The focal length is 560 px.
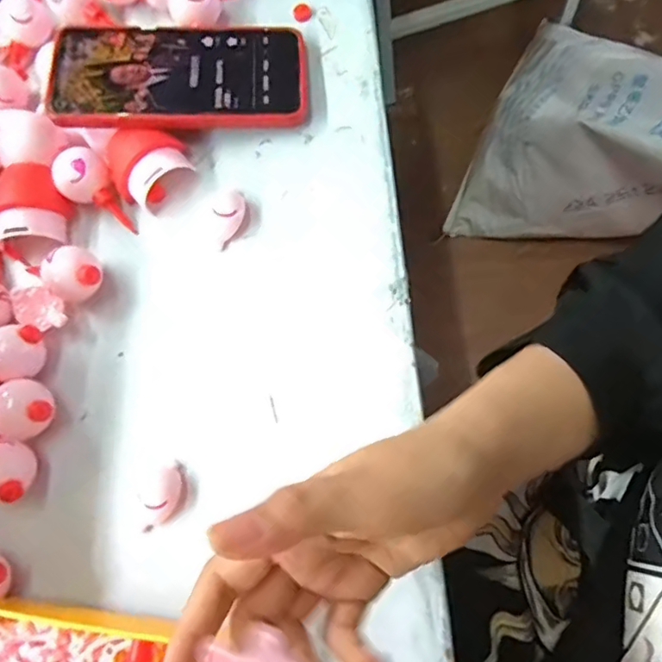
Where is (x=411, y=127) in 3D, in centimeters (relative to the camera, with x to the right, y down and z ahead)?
(16.9, -42.8, 118.3)

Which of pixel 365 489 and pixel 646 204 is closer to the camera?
pixel 365 489

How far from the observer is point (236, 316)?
0.353 metres

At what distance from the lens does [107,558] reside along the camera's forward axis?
1.050 feet

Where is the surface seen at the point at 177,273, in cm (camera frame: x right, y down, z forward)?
(-9.9, -3.7, 36.4)

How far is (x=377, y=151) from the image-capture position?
14.32 inches

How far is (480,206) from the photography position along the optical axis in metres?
1.098

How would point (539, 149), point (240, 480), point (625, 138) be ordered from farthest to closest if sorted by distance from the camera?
1. point (539, 149)
2. point (625, 138)
3. point (240, 480)

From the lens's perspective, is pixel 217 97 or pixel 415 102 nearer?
pixel 217 97

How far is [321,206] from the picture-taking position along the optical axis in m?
0.364

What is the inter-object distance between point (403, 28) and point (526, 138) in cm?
29.7

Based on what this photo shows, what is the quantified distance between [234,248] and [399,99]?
3.147 feet

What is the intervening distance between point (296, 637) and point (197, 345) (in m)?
0.181

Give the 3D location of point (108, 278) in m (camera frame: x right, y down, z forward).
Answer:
(-0.147, -0.034, 0.371)

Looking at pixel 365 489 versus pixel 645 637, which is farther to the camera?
pixel 645 637

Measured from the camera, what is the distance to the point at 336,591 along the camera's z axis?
24.0 cm

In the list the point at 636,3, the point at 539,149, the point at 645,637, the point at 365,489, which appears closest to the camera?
the point at 365,489

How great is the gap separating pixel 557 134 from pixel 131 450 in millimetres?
910

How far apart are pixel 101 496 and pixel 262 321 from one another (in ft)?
0.458

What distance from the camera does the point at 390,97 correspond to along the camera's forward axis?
46.95 inches

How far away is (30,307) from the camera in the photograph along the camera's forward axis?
0.360 m

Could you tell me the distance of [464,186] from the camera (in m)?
1.117

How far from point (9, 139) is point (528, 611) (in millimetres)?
468
